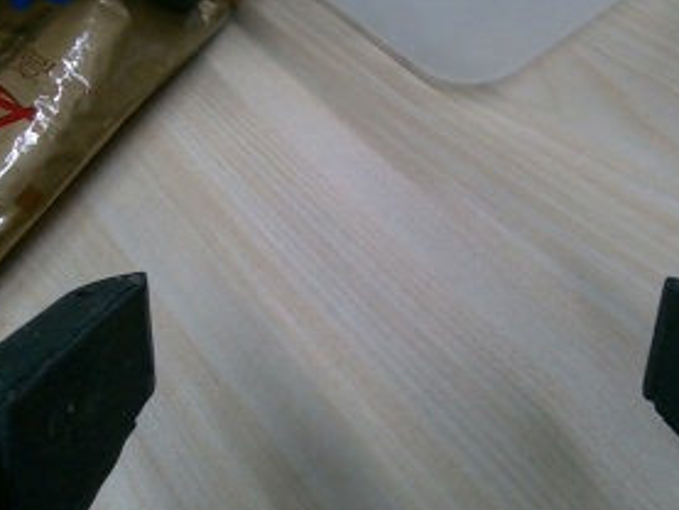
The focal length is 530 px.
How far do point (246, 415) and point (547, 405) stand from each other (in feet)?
0.234

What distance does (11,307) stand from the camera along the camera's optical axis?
146 mm

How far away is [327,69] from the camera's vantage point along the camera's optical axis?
0.600 feet

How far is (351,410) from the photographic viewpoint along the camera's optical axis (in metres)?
0.126

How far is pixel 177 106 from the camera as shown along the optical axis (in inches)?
7.08

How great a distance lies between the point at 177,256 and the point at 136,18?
0.257ft

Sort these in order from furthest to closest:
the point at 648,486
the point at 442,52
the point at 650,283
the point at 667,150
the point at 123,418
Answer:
1. the point at 442,52
2. the point at 667,150
3. the point at 650,283
4. the point at 648,486
5. the point at 123,418

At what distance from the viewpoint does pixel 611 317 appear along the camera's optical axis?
0.134 m

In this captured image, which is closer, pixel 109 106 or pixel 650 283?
pixel 650 283

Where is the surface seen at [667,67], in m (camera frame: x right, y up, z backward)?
(0.109, 0.062, -0.174)

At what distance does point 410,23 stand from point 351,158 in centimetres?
6.2

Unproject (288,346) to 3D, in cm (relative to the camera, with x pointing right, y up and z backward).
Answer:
(-1.3, -2.3, -13.5)

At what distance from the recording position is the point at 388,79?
0.179 meters

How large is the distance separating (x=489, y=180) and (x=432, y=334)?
0.170ft

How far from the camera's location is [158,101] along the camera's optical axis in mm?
182

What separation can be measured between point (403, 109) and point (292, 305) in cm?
7.5

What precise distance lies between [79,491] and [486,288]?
0.104 m

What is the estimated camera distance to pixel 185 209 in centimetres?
15.8

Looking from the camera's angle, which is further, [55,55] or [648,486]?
[55,55]

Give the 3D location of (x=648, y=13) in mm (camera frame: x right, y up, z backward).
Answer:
(110, 86, -187)

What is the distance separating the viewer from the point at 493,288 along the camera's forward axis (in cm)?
14.0

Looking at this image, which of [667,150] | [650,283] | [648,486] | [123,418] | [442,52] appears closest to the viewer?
[123,418]
